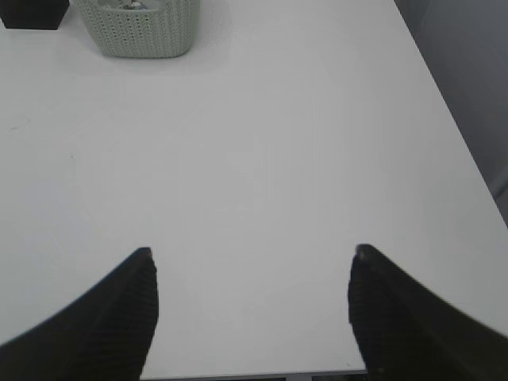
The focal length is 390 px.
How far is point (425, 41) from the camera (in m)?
0.840
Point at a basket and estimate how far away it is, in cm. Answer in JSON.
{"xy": [159, 31], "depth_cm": 47.9}
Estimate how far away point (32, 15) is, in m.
0.534
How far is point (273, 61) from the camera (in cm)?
53.2
